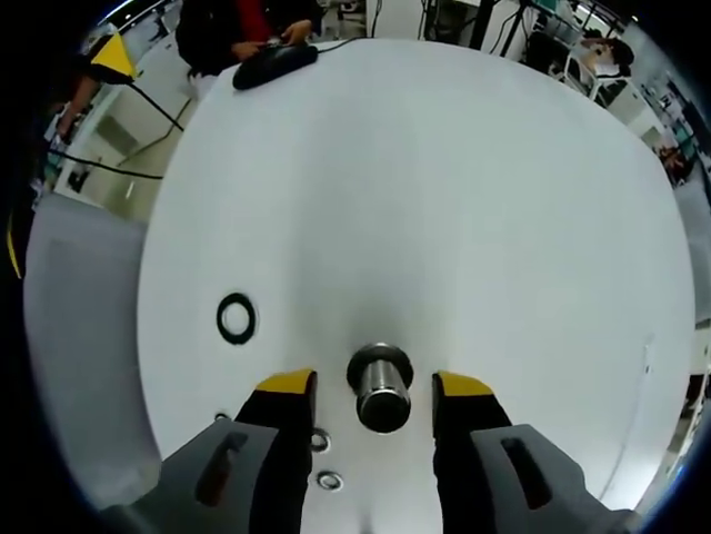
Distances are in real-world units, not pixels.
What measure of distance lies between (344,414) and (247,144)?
0.226m

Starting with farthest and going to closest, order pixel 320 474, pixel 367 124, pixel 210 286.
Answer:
pixel 367 124, pixel 210 286, pixel 320 474

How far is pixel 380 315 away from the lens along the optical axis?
13.7 centimetres

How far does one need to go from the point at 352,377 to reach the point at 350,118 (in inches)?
7.62

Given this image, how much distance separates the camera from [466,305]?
136 millimetres

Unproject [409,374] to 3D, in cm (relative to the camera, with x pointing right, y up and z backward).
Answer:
(2.5, -5.5, -11.8)

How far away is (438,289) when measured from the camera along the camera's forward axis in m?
0.139

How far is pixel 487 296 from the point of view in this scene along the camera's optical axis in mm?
136

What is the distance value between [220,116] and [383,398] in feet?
0.971

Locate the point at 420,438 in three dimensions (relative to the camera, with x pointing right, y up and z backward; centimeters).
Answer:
(3.6, -10.5, -11.9)

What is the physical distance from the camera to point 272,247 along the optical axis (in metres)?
0.149

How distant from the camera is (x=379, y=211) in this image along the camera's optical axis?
15.0 cm

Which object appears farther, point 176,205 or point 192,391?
point 176,205

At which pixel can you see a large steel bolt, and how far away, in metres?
[380, 389], 0.069 metres

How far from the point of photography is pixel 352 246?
0.481 ft

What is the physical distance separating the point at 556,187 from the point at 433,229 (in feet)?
0.456

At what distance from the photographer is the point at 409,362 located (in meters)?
0.120

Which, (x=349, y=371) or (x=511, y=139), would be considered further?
(x=511, y=139)
